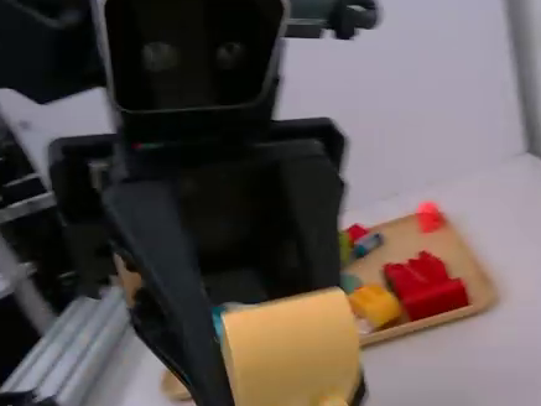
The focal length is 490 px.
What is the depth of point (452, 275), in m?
0.563
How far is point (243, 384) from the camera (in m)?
0.116
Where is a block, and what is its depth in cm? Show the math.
Pixel: (292, 359)
Endpoints: (230, 388), (359, 365)
Size in the image = sqrt((359 - 230)^2 + (388 - 365)^2) = 131 px
Real size ≈ 3.3 cm
Distance from the camera = focal length * real size / size in the image = 490 * 3.3 / 131 = 12.3 cm
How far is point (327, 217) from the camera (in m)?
0.160
